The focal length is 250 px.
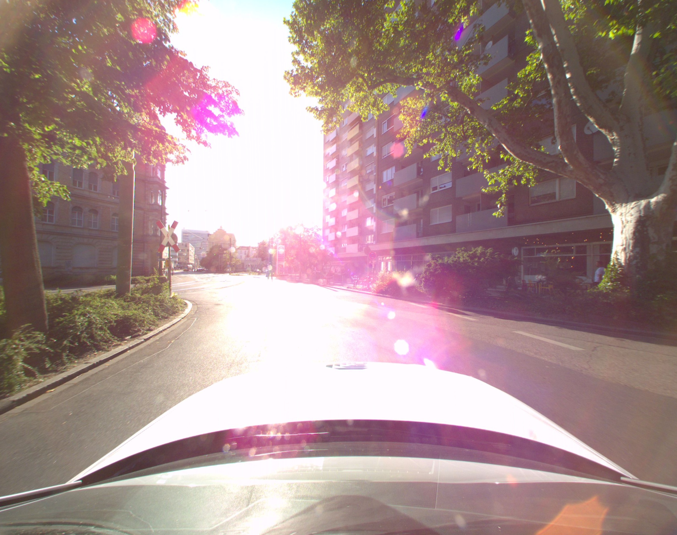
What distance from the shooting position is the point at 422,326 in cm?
669

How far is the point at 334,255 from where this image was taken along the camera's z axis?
45.4 metres

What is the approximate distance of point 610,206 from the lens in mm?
7404

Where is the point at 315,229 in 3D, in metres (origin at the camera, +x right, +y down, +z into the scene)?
(-7.62, -9.96, 69.50)

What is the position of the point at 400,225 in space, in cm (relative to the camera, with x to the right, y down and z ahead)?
(594, -412, 2609)

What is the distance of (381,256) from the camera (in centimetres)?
2814

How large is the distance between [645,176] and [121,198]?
1577cm

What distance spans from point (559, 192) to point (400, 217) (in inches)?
522

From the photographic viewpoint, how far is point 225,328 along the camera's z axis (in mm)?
6906

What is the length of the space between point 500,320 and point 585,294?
8.14 ft

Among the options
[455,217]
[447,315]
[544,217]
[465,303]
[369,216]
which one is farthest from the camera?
[369,216]

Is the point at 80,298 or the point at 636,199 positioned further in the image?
the point at 636,199

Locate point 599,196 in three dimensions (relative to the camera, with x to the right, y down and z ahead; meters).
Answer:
(7.62, -2.05, 7.52)

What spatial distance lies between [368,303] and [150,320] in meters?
7.95

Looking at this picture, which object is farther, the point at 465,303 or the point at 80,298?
the point at 465,303

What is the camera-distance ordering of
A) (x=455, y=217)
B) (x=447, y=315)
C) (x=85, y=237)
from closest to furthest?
(x=447, y=315), (x=455, y=217), (x=85, y=237)

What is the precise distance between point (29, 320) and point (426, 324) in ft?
25.5

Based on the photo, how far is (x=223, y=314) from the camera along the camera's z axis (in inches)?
340

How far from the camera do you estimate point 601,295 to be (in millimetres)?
7206

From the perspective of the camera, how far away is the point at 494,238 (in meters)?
16.4

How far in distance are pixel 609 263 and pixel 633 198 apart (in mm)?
1788

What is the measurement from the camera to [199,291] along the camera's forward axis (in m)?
16.4

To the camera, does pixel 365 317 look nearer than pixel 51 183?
No
